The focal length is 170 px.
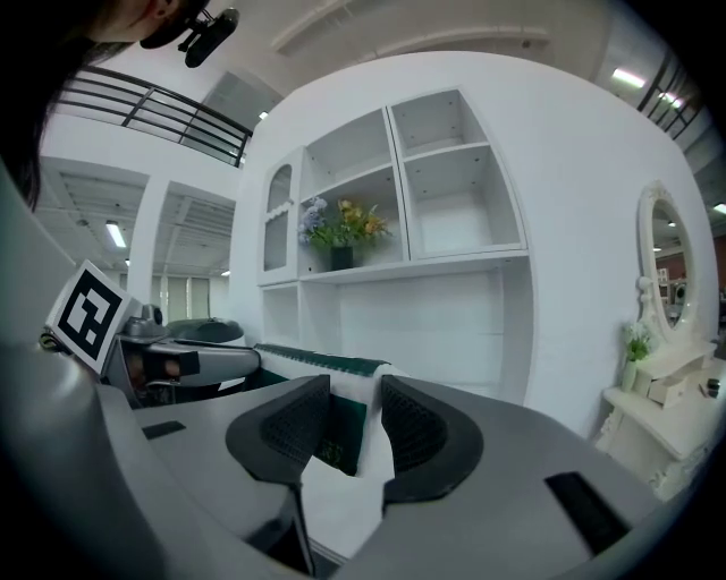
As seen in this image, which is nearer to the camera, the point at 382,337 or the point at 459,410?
the point at 459,410

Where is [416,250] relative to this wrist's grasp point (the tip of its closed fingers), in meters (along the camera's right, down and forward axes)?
(0.146, -0.150, 0.318)

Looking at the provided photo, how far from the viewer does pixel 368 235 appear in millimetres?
618

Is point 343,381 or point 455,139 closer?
point 343,381

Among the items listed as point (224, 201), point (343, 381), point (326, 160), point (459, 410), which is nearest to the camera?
point (459, 410)

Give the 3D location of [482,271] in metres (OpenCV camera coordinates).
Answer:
(0.425, -0.061, 0.535)

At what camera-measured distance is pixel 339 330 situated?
0.794m

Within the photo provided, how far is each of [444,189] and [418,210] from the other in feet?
0.426

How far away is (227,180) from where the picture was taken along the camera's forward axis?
1.514 m

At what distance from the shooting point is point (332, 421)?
0.103 metres

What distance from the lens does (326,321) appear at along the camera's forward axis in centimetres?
72.1

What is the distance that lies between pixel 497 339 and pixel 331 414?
635 millimetres

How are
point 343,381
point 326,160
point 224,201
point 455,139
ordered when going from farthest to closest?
1. point 224,201
2. point 326,160
3. point 455,139
4. point 343,381

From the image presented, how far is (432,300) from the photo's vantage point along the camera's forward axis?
2.008 ft

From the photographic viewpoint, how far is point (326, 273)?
22.90 inches

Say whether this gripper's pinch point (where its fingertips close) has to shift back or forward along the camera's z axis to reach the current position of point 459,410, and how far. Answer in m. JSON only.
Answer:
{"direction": "back", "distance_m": 0.051}

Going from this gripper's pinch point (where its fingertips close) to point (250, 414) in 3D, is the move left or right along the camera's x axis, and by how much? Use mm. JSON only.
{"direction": "left", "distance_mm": 40}

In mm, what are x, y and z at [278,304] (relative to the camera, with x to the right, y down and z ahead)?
(-419, 78, 801)

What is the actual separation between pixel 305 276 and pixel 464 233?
613mm

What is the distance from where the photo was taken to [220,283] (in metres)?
4.989

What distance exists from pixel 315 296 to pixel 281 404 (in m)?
0.633

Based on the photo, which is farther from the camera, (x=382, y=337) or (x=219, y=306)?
(x=219, y=306)

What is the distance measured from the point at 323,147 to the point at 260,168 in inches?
47.84

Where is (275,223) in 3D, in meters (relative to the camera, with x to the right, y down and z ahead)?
(-0.398, -0.294, 0.702)

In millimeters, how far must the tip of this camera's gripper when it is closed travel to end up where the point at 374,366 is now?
15

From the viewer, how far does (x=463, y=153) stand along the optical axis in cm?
37.1

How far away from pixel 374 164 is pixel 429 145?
0.897 feet
